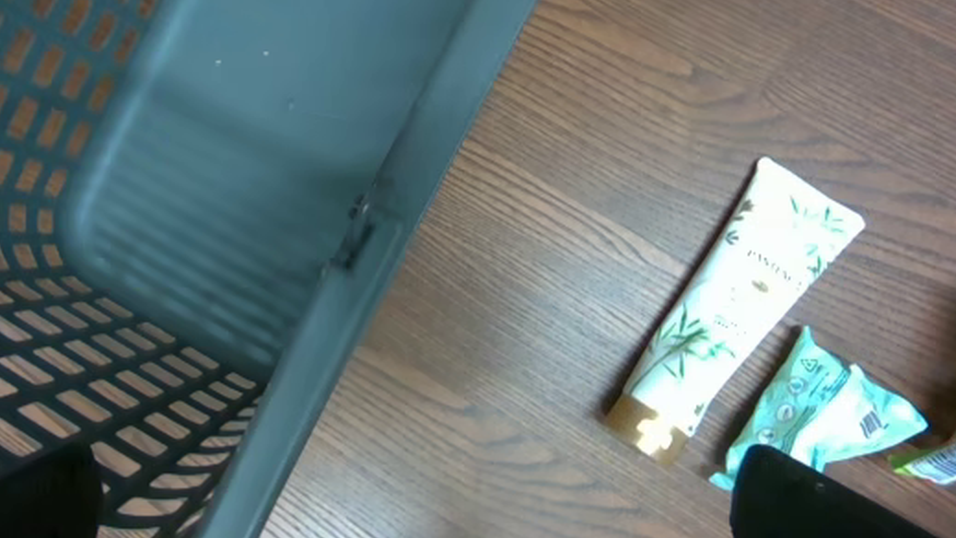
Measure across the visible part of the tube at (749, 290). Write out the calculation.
Physical size: about 21.4 cm
Endpoints: (647, 455), (814, 188)
Size in the image = sqrt((814 - 647)^2 + (455 - 188)^2) = 315 px
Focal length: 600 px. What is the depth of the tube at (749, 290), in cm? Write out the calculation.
Depth = focal length * physical size / size in the image = 600 * 21.4 / 315 = 40.8 cm
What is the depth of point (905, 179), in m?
0.40
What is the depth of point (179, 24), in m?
0.46
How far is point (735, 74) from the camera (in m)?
0.41
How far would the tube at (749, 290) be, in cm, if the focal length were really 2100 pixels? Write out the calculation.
Depth = focal length * physical size / size in the image = 2100 * 21.4 / 315 = 142.7 cm
